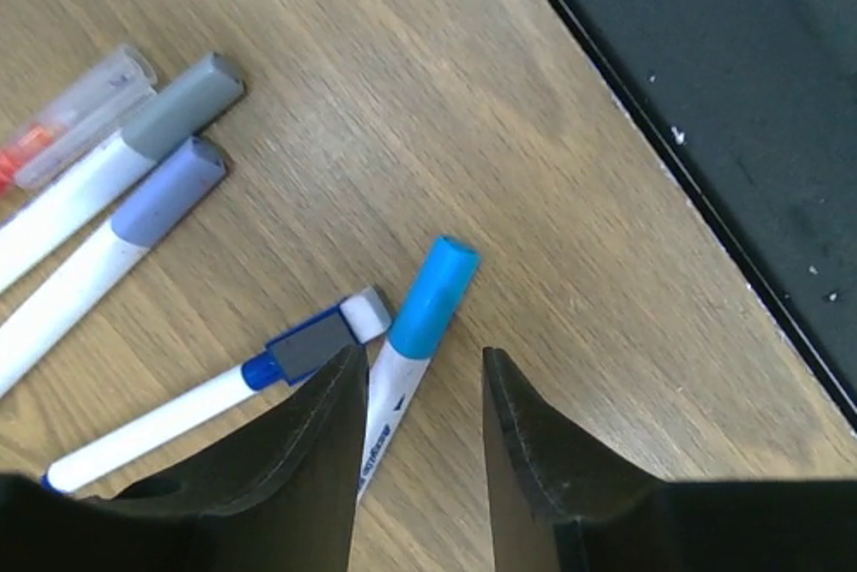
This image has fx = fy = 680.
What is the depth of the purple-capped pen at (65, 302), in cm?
18.0
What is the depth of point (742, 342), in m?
0.171
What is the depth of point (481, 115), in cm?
16.6
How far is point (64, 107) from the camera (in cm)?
16.5
